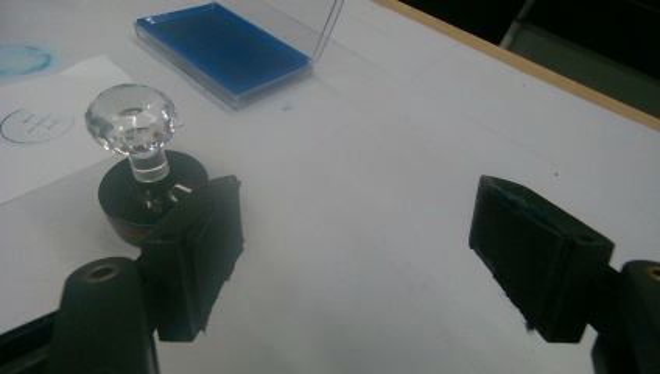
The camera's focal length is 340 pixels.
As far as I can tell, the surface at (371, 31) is 39.9 centimetres from the camera.
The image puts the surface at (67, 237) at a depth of 17.1 centimetres.
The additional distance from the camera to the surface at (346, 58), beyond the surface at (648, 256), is 10.6 centimetres.
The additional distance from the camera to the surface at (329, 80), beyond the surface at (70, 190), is 12.2 centimetres.
